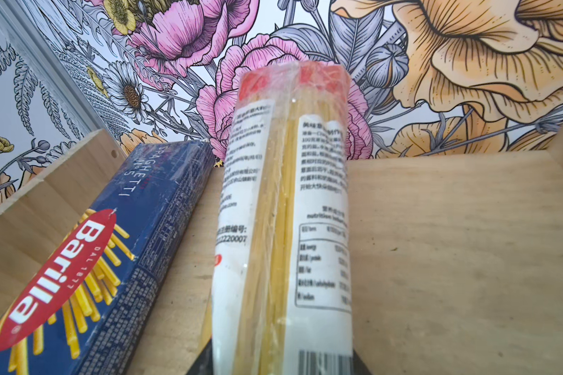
> Let me know the depth of the Barilla box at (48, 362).
[1] 7cm [2] 10cm
2
> Estimate how far the Barilla box sits to the left or right of the gripper tips.
[1] 10cm to the left [2] 10cm to the right
1
